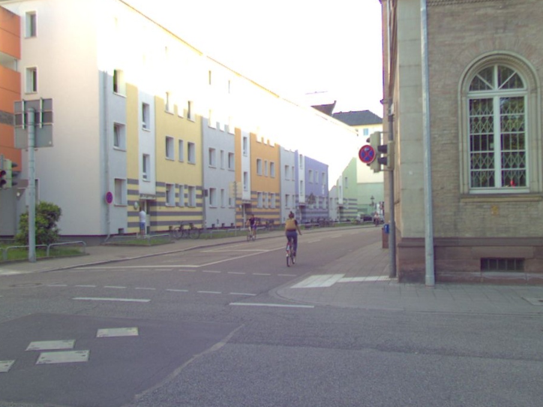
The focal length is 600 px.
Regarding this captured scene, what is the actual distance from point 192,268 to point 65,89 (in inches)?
593

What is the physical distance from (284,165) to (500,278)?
45542 millimetres

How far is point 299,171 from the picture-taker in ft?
202

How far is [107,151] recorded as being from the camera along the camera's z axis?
28892mm

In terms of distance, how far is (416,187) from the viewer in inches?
490

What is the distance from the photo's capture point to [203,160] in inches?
1607

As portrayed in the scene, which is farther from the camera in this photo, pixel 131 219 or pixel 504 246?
pixel 131 219

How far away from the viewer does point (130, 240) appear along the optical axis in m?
31.4

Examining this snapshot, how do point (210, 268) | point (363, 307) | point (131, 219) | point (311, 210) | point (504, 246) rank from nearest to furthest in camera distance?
point (363, 307) → point (504, 246) → point (210, 268) → point (131, 219) → point (311, 210)

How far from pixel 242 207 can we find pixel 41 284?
3485 cm

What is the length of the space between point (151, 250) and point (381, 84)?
12718 millimetres

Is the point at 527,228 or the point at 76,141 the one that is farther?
the point at 76,141

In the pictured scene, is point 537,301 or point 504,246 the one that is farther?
point 504,246

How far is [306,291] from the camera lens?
12.4 m

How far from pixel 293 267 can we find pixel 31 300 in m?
9.89

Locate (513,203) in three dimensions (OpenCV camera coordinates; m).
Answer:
(4.81, -0.01, 12.20)

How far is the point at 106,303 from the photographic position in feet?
33.5

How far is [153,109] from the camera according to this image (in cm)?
3398

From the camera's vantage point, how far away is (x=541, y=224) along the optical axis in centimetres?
1209

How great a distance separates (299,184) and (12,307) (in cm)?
5194

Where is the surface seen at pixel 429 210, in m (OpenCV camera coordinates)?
(3.05, 0.12, 11.76)

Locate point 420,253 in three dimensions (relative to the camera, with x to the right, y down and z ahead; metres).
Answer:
(3.02, 0.98, 12.33)

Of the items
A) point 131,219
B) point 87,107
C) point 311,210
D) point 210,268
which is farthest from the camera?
point 311,210
